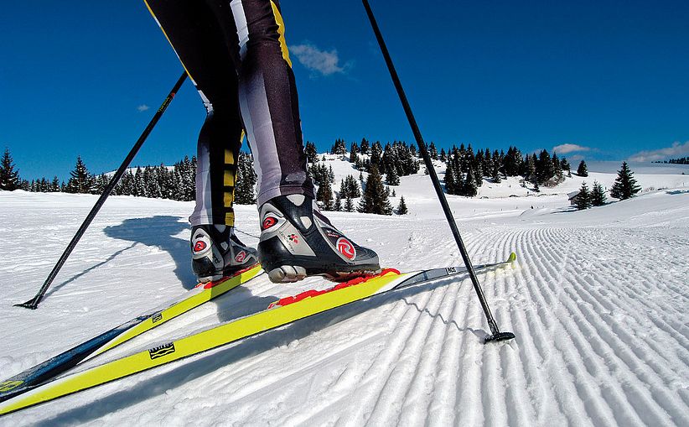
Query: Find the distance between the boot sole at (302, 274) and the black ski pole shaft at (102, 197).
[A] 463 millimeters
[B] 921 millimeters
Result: B
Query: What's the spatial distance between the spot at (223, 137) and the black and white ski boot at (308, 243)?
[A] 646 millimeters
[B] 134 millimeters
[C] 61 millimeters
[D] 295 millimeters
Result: A
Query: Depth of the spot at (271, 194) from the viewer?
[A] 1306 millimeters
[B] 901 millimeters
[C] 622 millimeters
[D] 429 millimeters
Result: B
